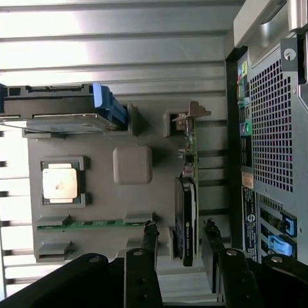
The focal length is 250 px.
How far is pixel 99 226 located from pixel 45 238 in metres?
0.081

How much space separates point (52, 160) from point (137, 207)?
0.124 m

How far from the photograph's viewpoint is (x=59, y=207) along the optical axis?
12.95 inches

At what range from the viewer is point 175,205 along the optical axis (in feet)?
1.013

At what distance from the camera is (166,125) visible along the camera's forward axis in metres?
0.300

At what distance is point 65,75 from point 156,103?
0.126 metres

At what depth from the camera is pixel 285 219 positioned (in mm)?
199

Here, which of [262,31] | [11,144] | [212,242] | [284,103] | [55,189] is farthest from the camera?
[11,144]

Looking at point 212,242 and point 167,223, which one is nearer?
point 212,242

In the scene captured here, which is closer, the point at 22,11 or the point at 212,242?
the point at 212,242

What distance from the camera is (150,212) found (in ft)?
1.103

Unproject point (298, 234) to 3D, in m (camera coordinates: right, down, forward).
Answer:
(0.110, 0.062, 0.184)

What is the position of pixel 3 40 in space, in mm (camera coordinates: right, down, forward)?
(-196, -149, 343)

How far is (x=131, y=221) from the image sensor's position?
1.029ft

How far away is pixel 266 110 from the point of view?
23.8cm

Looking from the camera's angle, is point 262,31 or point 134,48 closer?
point 262,31

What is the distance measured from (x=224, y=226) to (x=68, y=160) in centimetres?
22.3

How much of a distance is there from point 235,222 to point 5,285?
1.063ft

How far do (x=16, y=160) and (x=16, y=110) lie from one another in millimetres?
185

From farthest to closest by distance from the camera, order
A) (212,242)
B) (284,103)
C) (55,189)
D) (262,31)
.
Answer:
(55,189) > (262,31) > (284,103) > (212,242)

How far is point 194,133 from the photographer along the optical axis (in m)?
0.258

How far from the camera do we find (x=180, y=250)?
28.1 cm

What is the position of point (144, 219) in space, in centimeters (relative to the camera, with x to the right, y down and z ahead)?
(-1.2, 8.1, 31.3)
